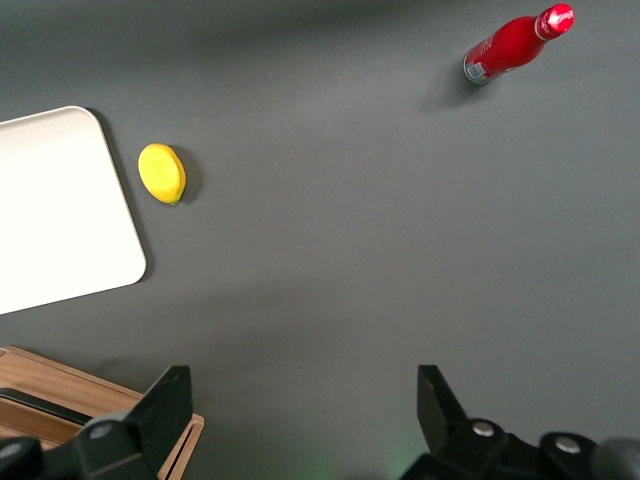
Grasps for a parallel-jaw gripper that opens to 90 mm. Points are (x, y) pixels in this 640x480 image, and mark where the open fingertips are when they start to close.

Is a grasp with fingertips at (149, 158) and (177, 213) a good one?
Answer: No

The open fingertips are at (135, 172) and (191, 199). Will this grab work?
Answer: Yes

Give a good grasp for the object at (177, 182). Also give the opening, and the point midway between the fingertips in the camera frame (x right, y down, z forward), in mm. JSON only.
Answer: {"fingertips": [[139, 182], [196, 163]], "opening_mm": 88, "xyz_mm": [-228, -98, 558]}

